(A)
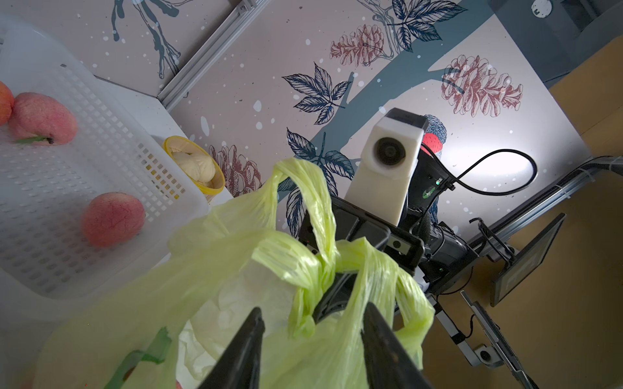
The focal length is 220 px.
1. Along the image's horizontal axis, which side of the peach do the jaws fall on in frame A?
right
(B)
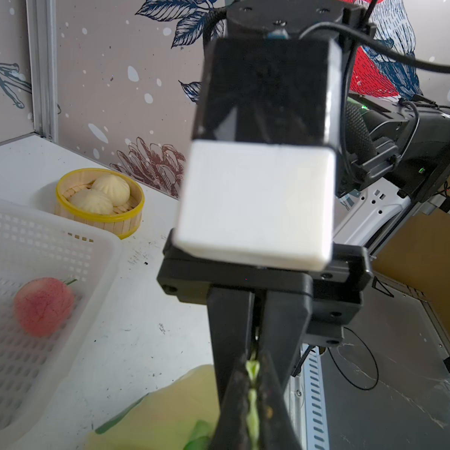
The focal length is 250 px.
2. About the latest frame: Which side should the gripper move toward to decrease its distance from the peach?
left
